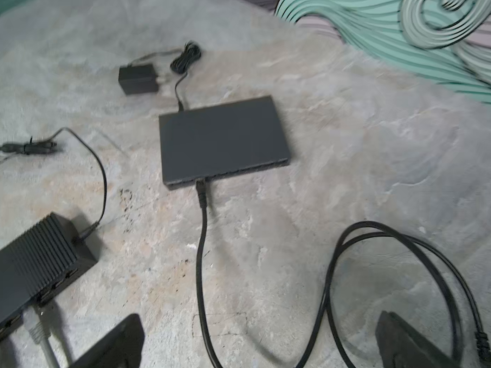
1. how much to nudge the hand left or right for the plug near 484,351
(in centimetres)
right 21.5
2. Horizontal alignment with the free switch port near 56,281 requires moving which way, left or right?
left
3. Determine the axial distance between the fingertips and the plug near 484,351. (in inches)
2.8
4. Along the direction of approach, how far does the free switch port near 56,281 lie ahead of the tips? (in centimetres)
11.2
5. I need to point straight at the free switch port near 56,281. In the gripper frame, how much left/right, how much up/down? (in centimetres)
left 20.0 / down 9.3
